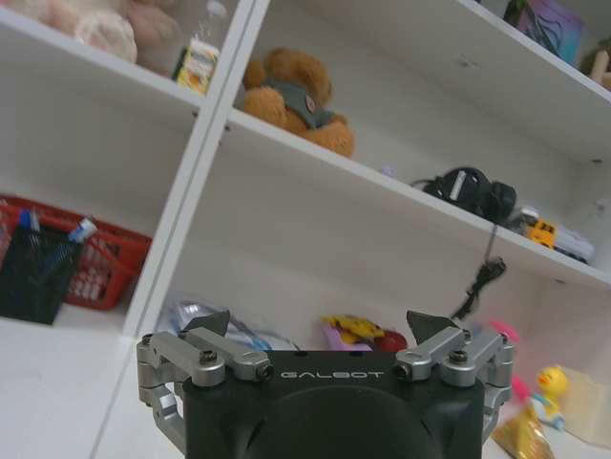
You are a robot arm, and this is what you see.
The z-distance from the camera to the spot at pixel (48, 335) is 16.8 in.
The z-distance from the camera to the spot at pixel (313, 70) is 26.6 in.
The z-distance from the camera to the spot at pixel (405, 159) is 34.5 in.
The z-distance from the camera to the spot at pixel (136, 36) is 23.3 in.
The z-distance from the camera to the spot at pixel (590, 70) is 34.7 in.
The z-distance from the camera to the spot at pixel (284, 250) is 32.0 in.
